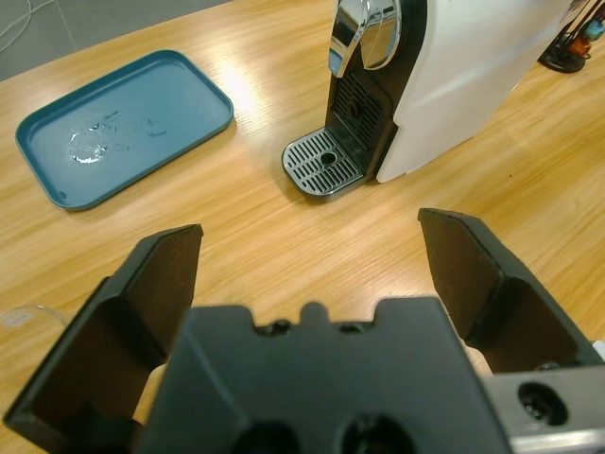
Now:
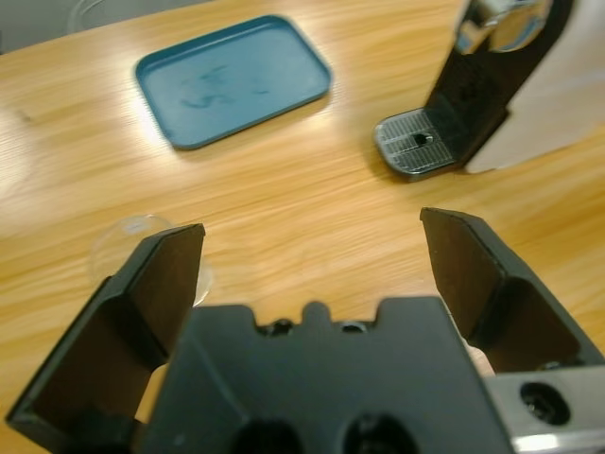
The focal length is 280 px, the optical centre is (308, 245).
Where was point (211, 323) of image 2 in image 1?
on the gripper
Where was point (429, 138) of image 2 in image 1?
[334, 156]
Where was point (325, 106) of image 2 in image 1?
[230, 137]
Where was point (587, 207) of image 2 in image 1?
[496, 193]
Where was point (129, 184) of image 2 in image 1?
[23, 261]
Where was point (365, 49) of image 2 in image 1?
[263, 74]
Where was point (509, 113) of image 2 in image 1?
[397, 125]
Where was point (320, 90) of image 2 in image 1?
[223, 121]
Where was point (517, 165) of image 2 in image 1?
[425, 166]
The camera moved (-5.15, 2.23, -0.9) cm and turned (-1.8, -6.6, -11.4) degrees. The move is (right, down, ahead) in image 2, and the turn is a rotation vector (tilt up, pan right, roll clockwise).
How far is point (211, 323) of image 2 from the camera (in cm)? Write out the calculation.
In image 1: it moves with the camera, so can't triangulate
Depth by eye ≈ 5.5 cm
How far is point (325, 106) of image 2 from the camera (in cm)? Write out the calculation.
In image 1: (230, 137)
Lens distortion: small
Without the rotation = (230, 137) rotated by (1.8, 6.6, 11.4) degrees = (286, 119)
Shift in x = 286 - 325 = -39 px
Pixels from centre = 286 - 308 = -22 px
Depth = (focal length · move right - pixels from centre · move ahead) / shift = (280 · (-5.15) - (-22) · (-0.9)) / (-39) = (-1442 - 19.8) / (-39) = -1461.8 / (-39) = 37.5 cm
